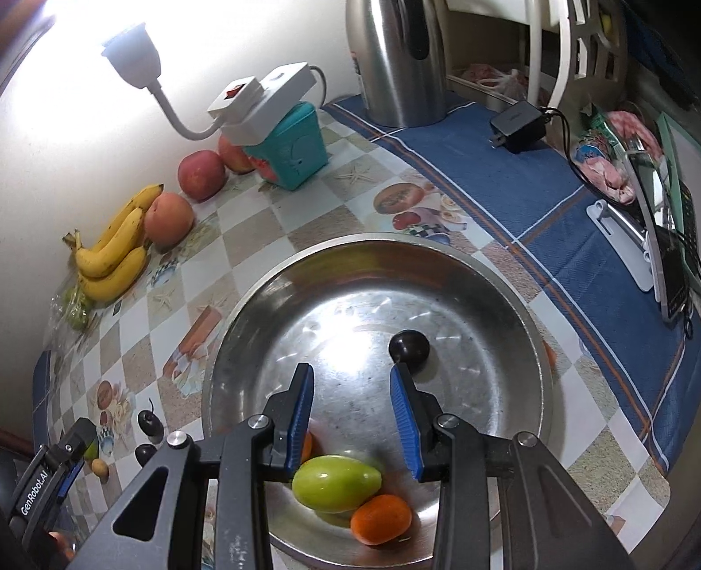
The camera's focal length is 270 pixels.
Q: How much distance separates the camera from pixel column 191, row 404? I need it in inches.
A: In camera coordinates, pixel column 191, row 404 has a depth of 7.8 inches.
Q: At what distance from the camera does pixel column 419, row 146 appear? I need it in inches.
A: Pixel column 419, row 146 lies at roughly 11.6 inches from the camera.
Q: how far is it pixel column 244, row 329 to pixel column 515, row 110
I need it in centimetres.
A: A straight line from pixel column 244, row 329 to pixel column 515, row 110 would be 37.8 centimetres long.
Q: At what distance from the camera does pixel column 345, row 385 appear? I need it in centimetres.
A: From the viewpoint of this photo, pixel column 345, row 385 is 18.2 centimetres away.
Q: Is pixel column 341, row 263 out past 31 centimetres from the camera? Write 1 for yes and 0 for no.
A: 0
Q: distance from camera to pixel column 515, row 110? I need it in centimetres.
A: The z-distance from the camera to pixel column 515, row 110 is 23.4 centimetres.
